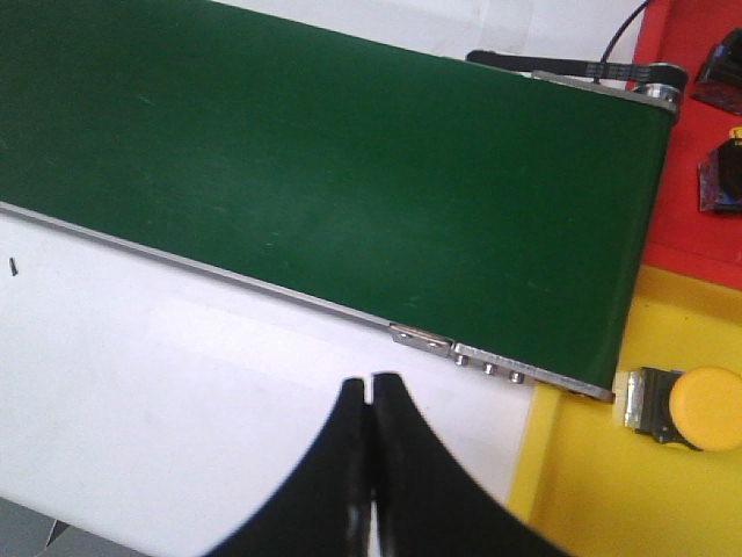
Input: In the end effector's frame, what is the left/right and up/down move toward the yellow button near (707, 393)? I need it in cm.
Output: right: 15.0, down: 7.2
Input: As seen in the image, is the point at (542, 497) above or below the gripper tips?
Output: below
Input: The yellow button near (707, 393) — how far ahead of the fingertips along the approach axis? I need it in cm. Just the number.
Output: 11.9
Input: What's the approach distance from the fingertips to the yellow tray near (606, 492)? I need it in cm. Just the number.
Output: 15.5
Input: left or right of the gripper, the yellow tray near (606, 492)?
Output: right
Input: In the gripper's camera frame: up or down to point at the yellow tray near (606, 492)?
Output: down
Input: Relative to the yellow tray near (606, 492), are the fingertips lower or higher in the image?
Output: higher
